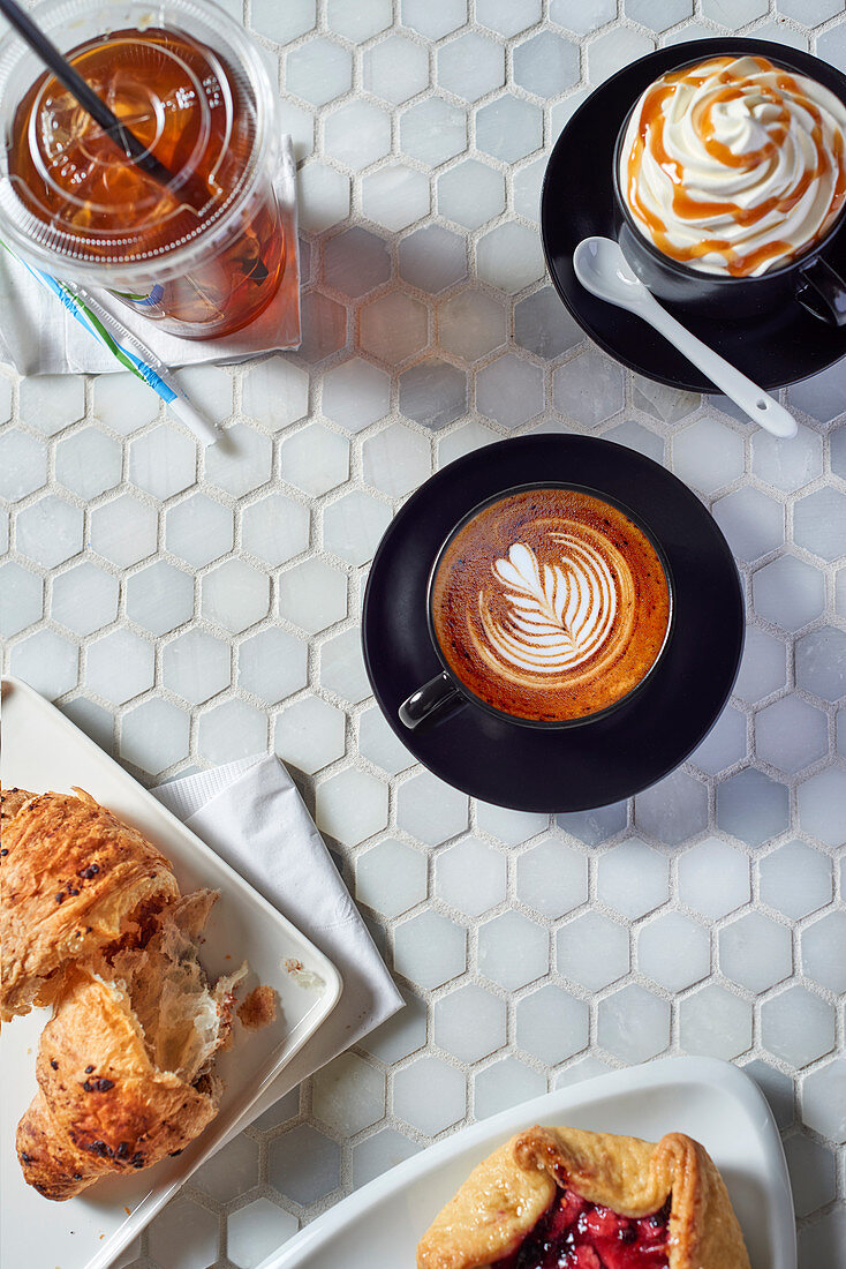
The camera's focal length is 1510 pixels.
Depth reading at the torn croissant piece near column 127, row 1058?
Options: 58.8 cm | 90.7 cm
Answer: 58.8 cm
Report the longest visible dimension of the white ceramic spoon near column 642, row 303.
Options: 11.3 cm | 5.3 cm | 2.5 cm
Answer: 11.3 cm
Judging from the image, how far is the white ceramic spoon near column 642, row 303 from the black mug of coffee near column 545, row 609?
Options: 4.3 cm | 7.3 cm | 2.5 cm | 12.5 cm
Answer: 12.5 cm
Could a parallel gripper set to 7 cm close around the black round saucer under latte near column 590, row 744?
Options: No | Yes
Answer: No
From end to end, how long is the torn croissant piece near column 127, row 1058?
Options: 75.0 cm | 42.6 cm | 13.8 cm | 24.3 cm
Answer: 13.8 cm
